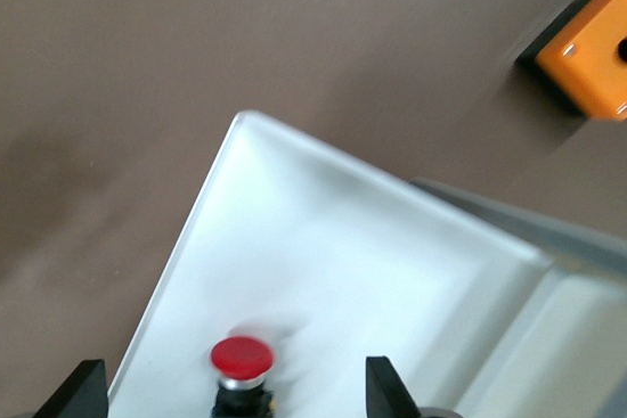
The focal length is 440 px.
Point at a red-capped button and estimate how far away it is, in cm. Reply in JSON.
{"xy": [241, 358], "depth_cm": 26.7}
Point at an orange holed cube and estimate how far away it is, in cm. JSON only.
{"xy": [577, 56], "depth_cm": 33.1}
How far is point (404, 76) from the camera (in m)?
0.40
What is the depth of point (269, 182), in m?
0.26
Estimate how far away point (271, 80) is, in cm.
39.9
